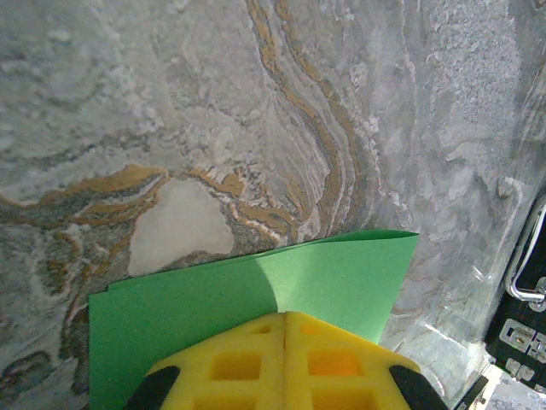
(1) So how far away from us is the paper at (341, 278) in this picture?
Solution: 10.3 cm
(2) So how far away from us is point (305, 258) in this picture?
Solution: 8.8 cm
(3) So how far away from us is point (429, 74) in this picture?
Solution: 10.0 cm
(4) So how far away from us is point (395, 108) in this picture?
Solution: 9.5 cm
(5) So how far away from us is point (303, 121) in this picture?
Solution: 7.3 cm
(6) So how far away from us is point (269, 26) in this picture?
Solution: 5.9 cm
